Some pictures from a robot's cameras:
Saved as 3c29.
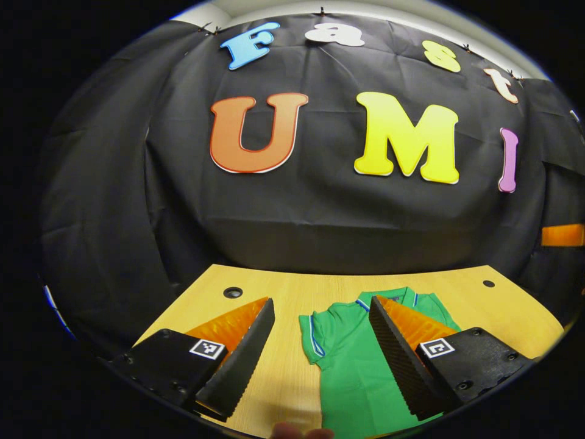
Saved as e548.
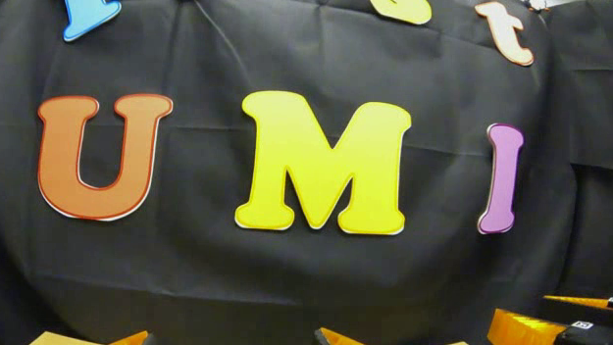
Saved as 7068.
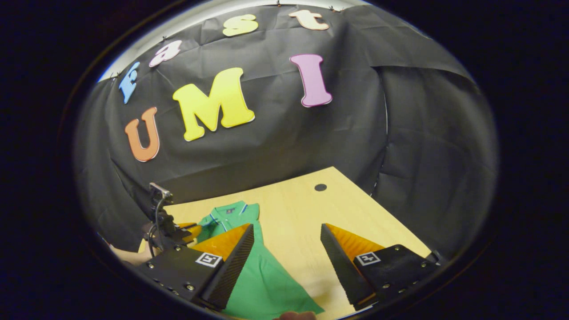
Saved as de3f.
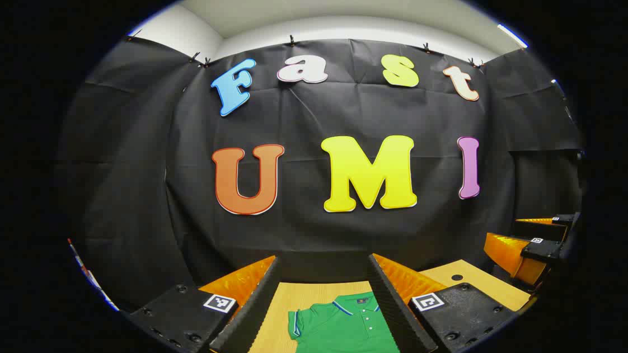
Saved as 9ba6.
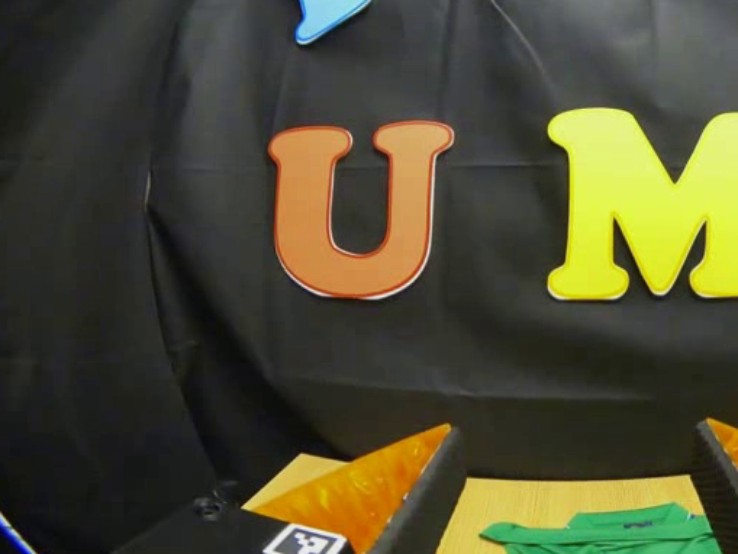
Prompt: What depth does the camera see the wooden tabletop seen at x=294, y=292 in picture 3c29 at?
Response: 0.463 meters

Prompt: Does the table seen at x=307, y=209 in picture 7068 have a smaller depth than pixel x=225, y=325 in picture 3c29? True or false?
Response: false

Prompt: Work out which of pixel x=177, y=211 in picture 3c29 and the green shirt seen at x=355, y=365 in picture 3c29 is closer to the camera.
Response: the green shirt seen at x=355, y=365 in picture 3c29

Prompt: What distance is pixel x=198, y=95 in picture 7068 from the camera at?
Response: 0.476 meters

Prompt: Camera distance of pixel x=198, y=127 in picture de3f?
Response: 0.635 meters

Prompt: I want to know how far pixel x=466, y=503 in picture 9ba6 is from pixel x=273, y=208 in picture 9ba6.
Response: 0.568 meters

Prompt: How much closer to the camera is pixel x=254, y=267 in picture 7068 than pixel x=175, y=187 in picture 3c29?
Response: 0.250 meters

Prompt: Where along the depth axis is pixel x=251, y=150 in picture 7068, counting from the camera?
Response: 0.610 meters

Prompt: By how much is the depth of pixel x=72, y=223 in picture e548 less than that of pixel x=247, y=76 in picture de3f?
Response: 0.200 meters

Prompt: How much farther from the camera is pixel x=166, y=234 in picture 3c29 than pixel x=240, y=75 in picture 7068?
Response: 0.082 meters

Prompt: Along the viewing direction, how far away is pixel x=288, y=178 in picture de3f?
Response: 0.610 meters

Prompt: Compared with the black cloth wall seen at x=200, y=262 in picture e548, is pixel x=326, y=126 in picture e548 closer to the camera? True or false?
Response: false

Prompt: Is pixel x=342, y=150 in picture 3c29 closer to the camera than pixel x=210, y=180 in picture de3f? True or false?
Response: true

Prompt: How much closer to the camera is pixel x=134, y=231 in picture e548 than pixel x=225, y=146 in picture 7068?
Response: 0.081 meters

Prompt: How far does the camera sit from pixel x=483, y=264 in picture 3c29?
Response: 0.473 meters

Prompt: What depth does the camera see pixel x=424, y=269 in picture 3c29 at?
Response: 0.516 meters

